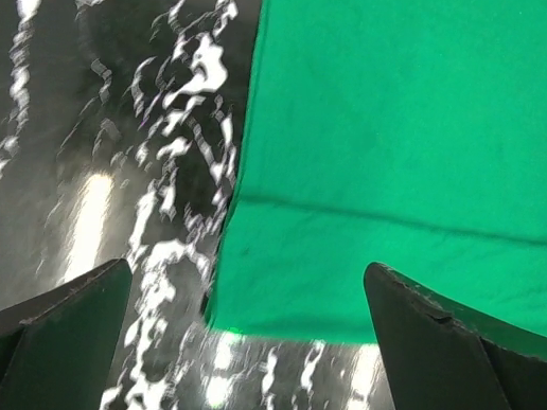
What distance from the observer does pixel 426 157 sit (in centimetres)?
34.9

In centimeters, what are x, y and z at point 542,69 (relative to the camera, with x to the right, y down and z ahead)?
(23.2, -11.7, 37.0)

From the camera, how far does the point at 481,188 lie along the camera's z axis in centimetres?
36.3

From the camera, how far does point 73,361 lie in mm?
99

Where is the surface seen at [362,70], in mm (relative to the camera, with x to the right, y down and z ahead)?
(69, -106, 332)

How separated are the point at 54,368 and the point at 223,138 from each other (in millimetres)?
238

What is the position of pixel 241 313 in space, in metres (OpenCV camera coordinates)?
(-0.025, 0.083, 0.315)

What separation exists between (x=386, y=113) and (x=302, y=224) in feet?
0.37

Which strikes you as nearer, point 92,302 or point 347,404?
point 92,302

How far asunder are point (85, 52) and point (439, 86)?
27.5 centimetres

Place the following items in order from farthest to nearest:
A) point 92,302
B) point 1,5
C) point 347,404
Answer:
point 347,404 > point 1,5 > point 92,302

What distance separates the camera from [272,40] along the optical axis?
313 millimetres

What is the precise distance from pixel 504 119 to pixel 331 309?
22.1 cm

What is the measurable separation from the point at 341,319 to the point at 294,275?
5.6cm

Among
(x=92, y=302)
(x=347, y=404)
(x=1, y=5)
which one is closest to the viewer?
(x=92, y=302)

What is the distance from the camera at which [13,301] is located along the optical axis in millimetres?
282

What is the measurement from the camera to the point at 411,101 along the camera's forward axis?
1.126 feet

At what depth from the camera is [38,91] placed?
0.913ft

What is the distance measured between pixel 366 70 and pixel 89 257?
255mm

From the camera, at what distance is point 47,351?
0.09m

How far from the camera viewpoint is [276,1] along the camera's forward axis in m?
0.31

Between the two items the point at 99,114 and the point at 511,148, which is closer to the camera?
the point at 99,114

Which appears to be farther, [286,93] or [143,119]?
[286,93]
